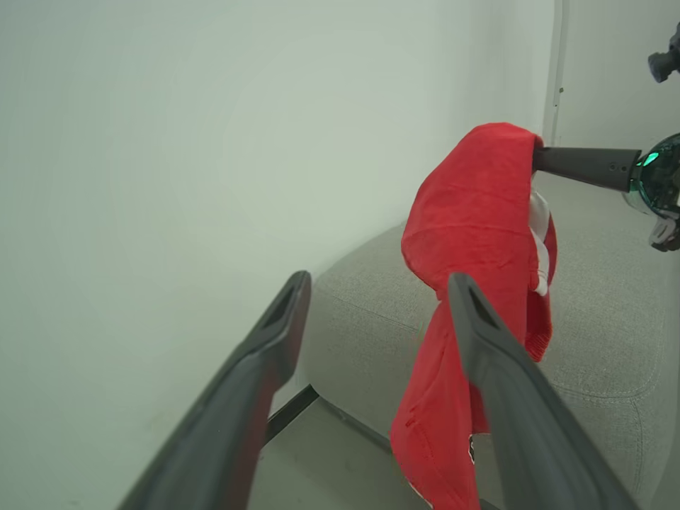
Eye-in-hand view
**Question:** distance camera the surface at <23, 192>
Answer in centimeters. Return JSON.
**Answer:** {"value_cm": 36.9}

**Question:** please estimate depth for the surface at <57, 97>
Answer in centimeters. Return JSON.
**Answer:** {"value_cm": 36.7}

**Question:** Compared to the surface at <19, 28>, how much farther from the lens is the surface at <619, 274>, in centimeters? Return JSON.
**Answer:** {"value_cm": 12.6}

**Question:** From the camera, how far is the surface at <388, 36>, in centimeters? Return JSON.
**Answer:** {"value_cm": 66.9}

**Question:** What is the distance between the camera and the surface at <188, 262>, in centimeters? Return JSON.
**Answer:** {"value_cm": 51.6}

